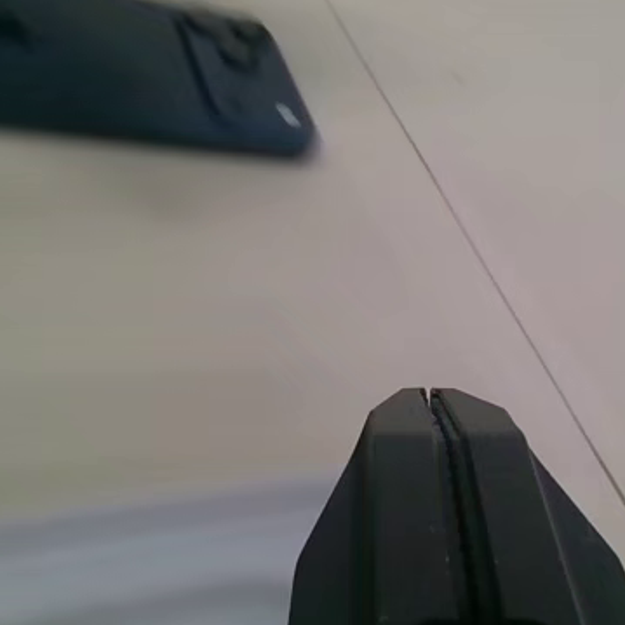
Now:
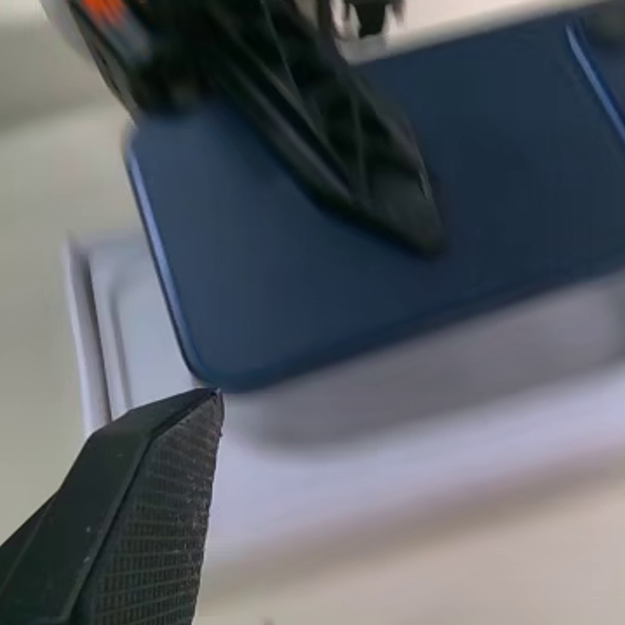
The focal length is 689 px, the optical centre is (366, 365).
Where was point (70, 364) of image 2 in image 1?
out of view
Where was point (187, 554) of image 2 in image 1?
on the gripper
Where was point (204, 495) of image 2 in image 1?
on the gripper
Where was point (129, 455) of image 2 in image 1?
on the gripper
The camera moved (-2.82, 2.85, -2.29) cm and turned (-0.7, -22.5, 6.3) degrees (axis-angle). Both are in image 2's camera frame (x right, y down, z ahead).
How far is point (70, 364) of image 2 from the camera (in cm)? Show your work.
Match in image 1: out of view, so can't triangulate
Estimated depth: about 18.3 cm
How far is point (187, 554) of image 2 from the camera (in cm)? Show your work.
Match in image 1: it moves with the camera, so can't triangulate
Estimated depth: about 8.3 cm
